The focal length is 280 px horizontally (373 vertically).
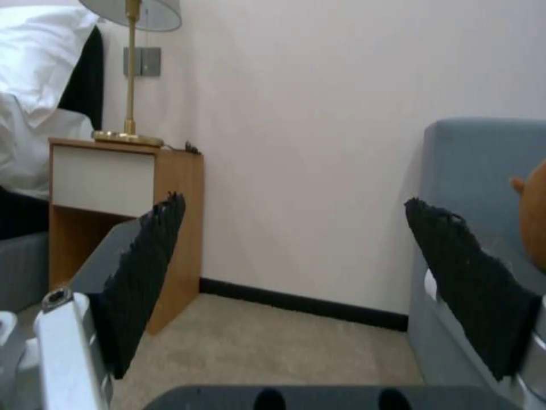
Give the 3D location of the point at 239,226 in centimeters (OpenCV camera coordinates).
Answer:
(-14.5, 6.4, 114.6)

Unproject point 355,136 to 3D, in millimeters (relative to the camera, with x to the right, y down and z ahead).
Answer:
(306, -195, 1045)

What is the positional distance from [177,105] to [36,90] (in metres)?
0.47

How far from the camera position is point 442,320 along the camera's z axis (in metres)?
0.64

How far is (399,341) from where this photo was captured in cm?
97.4

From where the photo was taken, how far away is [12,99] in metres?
0.88

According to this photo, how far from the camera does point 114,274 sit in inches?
3.12

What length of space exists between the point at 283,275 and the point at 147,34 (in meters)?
0.97

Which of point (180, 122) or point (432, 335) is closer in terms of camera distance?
point (432, 335)

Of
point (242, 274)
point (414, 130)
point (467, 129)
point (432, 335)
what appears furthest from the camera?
point (242, 274)

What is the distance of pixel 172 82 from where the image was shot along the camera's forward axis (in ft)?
3.88

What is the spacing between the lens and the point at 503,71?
36.91 inches

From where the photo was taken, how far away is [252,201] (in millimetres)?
1133

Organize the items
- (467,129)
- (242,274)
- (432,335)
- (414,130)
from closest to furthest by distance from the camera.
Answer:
(432,335)
(467,129)
(414,130)
(242,274)

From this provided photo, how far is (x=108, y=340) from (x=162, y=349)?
84.3 cm

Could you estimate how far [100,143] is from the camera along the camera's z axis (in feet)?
2.81

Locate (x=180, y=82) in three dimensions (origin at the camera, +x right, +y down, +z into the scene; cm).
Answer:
(-40.1, -39.5, 117.7)

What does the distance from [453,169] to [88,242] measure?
127.6cm

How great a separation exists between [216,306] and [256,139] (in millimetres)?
518

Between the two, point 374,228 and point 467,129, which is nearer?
point 467,129

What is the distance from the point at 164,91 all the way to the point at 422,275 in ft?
3.67

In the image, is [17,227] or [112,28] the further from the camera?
[112,28]

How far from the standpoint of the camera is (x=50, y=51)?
1044mm
